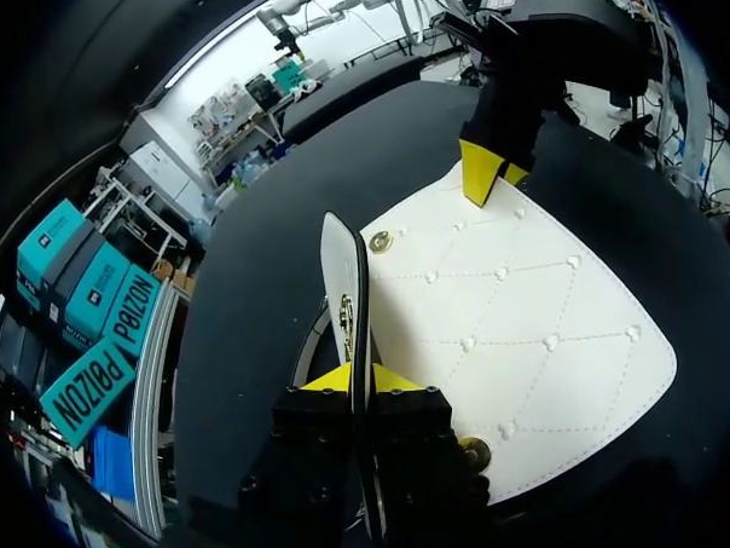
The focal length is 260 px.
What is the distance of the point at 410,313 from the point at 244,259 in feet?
1.11

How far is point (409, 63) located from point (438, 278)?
1.12m

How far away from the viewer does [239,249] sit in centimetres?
42.8

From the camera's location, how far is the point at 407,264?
16.5cm

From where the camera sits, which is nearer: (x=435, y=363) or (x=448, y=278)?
(x=435, y=363)

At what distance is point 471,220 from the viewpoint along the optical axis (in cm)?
15.2

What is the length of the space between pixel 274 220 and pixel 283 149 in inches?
155.69

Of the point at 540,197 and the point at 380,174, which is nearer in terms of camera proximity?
the point at 540,197

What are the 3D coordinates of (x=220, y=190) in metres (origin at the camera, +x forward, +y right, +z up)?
(3.864, -2.563, 1.491)

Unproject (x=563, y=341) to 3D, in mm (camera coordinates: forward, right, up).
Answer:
(85, 88, -30)

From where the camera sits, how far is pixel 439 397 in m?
0.08

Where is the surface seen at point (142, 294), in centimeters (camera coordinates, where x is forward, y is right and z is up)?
(66.1, -80.5, -7.2)

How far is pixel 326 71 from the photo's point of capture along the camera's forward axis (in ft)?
10.97

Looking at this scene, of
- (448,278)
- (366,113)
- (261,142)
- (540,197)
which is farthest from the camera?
(261,142)

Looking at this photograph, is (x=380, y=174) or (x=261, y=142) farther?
(x=261, y=142)

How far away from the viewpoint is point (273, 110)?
3.61 m

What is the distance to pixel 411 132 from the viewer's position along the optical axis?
1.173 feet

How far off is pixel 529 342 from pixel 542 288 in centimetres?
2.8

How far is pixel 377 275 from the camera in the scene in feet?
0.57

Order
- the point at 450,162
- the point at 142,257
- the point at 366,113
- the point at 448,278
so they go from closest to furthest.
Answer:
the point at 448,278
the point at 450,162
the point at 366,113
the point at 142,257

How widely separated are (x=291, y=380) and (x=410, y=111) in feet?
1.57

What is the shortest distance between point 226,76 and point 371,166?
5.21m

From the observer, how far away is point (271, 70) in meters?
3.37
